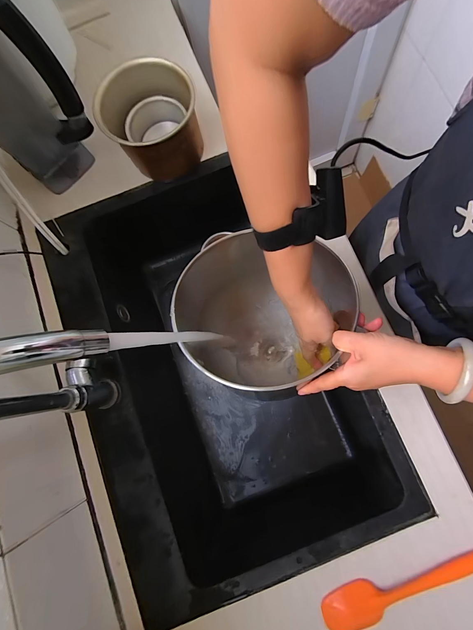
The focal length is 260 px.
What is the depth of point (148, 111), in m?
0.413
